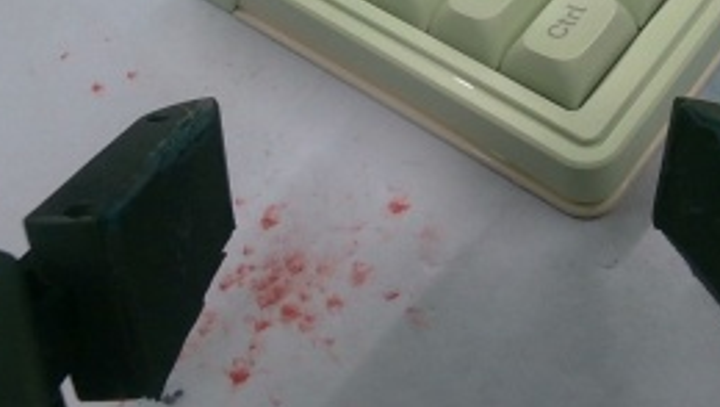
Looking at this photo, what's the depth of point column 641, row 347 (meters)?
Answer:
0.109 meters
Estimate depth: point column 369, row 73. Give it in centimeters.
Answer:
14.5 centimeters
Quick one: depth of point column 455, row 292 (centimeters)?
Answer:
12.6 centimeters
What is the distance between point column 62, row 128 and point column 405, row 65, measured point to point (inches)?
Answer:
4.6 inches
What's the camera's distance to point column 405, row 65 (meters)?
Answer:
0.127 meters
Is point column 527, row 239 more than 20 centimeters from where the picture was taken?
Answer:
Nope
